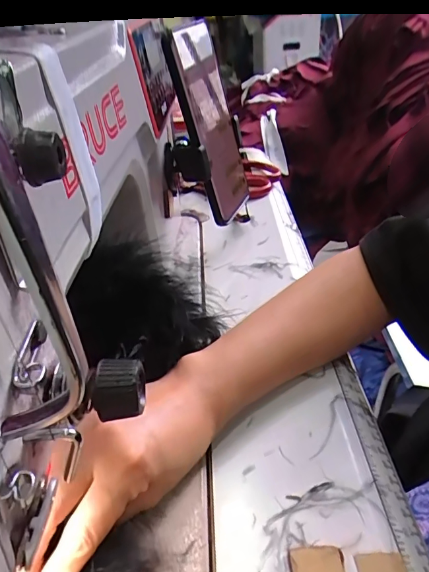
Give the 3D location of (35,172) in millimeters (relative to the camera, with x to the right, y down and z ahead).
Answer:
(-46, -29, 113)

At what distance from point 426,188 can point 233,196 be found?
126.8 cm

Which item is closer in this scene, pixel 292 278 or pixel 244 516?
pixel 244 516

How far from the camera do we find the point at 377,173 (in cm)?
146.6

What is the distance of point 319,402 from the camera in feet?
0.99

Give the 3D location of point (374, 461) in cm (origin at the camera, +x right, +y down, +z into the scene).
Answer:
(9.8, 10.7, 27.0)

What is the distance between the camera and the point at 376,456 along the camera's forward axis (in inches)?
10.75

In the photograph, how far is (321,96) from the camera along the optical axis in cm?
194.3

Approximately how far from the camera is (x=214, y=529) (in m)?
0.24

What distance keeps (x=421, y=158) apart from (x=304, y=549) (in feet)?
4.75

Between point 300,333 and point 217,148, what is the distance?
0.604ft

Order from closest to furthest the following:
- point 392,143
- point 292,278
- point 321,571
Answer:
point 321,571, point 292,278, point 392,143

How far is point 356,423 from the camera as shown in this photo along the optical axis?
0.29 meters

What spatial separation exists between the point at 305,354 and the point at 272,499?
9.3 cm

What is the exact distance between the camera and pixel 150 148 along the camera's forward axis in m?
0.33

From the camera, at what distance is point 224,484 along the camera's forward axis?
0.838 feet

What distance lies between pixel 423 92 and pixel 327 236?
575mm

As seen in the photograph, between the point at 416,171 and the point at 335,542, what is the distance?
143.8cm

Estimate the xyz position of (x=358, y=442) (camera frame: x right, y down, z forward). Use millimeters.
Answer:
(90, 98, 277)

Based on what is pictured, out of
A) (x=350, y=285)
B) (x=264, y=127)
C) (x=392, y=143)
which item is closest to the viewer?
(x=350, y=285)

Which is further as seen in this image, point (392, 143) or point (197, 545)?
point (392, 143)

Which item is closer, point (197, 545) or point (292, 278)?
point (197, 545)

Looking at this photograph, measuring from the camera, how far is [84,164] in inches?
7.63
